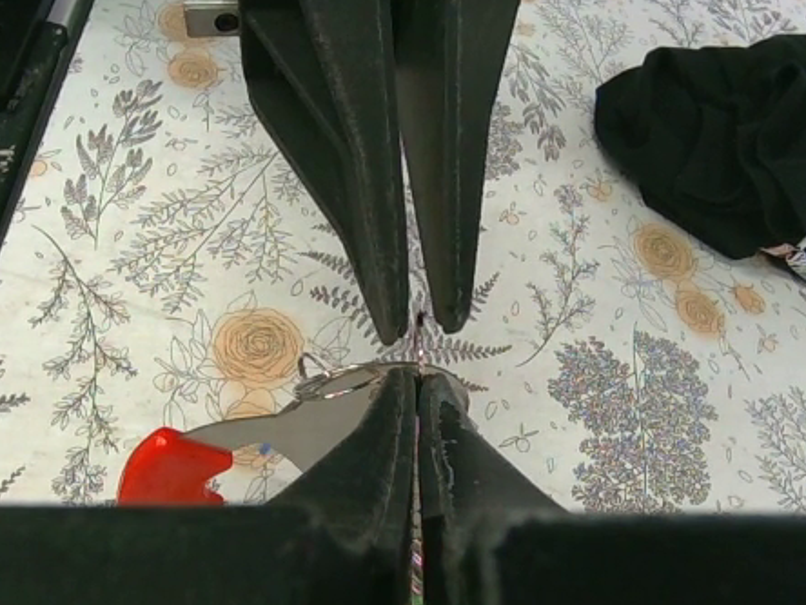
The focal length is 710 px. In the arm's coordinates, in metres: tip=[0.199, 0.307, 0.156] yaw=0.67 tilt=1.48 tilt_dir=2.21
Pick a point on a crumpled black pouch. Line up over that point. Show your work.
Crumpled black pouch: pixel (770, 131)
Where the gripper would land: (321, 569)
Offset right in the picture ≈ 0.220 m
Offset up in the picture ≈ 0.230 m
Picture right, in the arm's axes = (cos(yaw), sin(yaw)) = (cos(0.67), sin(0.67)) = (0.784, 0.621)
Picture up, in the arm's axes = (-sin(yaw), cos(yaw)) = (-0.621, 0.784)
Move = offset right × picture right + offset up × picture up = 0.220 × (0.784, 0.621) + 0.230 × (-0.621, 0.784) = (0.030, 0.317) m
Goal = tip + move = (0.199, 0.307) + (0.030, 0.317) = (0.229, 0.624) m
Length of the move = √(0.030² + 0.317²) = 0.318 m
Lined up to begin with (within 0.02 m)? 0.318 ≥ 0.02, so no
